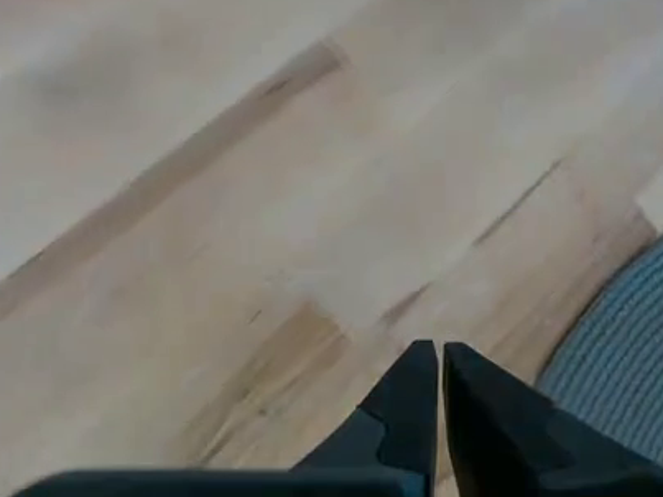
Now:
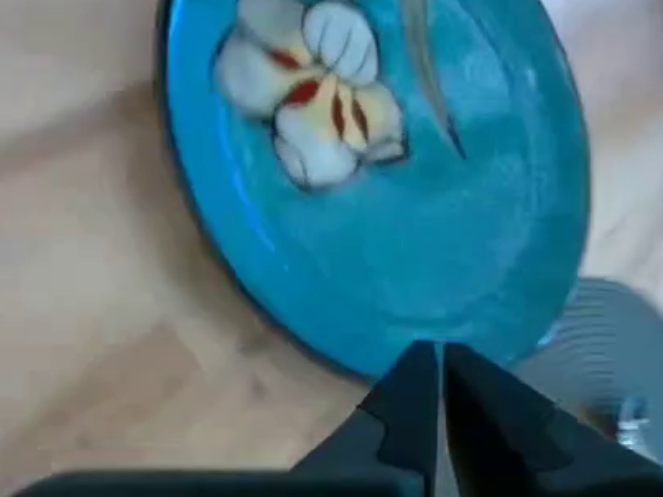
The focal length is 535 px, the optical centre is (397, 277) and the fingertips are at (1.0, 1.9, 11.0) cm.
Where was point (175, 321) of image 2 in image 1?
[319, 300]
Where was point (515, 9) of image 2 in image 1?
out of view
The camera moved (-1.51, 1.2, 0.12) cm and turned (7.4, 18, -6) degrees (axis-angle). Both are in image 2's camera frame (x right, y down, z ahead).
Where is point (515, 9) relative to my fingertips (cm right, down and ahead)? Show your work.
In image 1: out of view, so can't triangulate
Estimated depth: about 25.8 cm
Right of the camera: about 5.8 cm
Down from the camera: about -13.1 cm
From the fingertips = (right, down, depth) - fingertips = (5.8, -13.1, 25.8) - (1.0, 1.9, 11.0) = (4.8, -15.0, 14.8) cm
Would closing now pinch that exact spot? no
